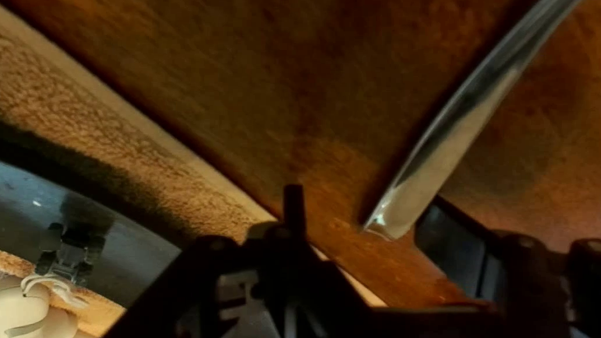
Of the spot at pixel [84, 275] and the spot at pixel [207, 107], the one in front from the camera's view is the spot at pixel [207, 107].
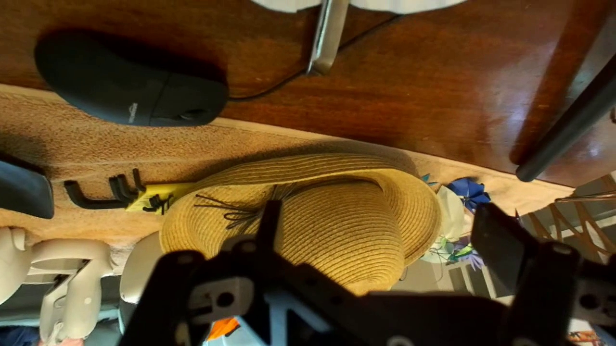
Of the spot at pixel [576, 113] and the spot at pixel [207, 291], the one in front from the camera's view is the spot at pixel [207, 291].
